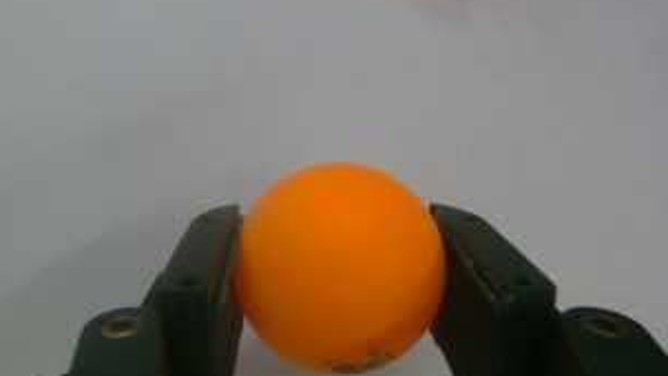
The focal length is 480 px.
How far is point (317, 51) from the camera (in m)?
0.208
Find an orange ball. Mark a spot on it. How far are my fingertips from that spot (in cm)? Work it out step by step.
Where the fingertips would meet: pixel (329, 246), depth ~ 11.4 cm
Orange ball: pixel (341, 270), depth ~ 7.4 cm
Forward = object depth - fingertip depth = 7.4 - 11.4 = -4.0 cm
Right of the fingertips ~ -0.1 cm
Down from the fingertips ~ 0.1 cm
Total distance = sqrt(forward**2 + right**2 + down**2) = sqrt((-4.0)**2 + (-0.1)**2 + 0.1**2) = 4.0 cm
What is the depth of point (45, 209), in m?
0.148
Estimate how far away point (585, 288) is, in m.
0.168
